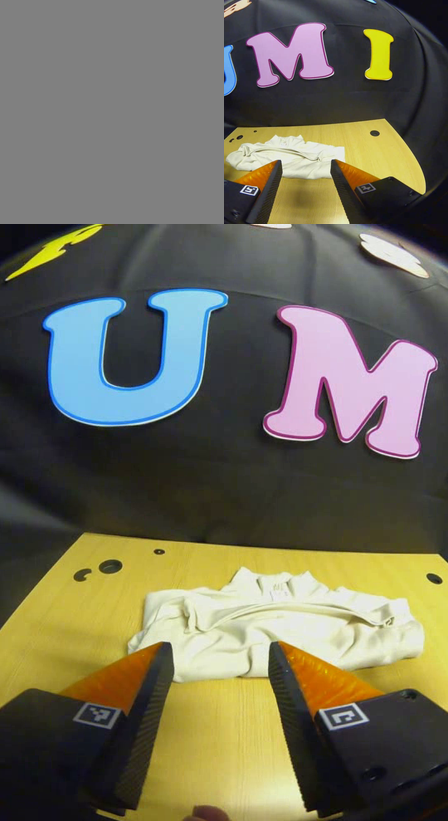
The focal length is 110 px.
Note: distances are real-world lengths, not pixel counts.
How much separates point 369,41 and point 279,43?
0.393 metres

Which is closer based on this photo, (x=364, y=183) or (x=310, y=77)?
(x=364, y=183)

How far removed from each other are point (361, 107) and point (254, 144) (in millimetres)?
646

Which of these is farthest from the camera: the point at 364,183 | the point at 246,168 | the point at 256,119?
the point at 256,119

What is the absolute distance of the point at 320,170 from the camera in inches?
13.67

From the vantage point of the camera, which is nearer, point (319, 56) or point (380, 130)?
point (319, 56)

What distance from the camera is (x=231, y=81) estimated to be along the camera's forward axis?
343mm

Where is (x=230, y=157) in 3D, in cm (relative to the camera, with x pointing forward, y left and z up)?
(32.1, 51.5, -28.2)

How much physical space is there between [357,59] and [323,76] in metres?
0.185

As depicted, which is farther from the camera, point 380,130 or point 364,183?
point 380,130

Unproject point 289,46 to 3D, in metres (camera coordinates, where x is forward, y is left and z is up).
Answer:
(0.350, 0.163, 0.310)

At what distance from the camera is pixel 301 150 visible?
449mm

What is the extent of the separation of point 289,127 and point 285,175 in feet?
1.268

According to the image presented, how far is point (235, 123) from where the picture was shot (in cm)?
53.4

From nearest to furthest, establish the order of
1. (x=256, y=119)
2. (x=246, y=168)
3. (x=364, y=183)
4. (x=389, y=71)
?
(x=364, y=183) → (x=246, y=168) → (x=389, y=71) → (x=256, y=119)

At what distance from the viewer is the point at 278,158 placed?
0.392 meters

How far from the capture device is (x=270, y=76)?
0.403 metres

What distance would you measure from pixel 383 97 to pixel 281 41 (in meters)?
0.609

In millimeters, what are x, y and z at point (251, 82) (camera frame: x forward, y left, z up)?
(391, 390, 171)

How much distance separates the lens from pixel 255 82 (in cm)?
39.9

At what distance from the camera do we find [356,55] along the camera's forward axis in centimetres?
43.0

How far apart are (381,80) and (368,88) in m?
0.094

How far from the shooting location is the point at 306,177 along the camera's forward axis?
1.032ft
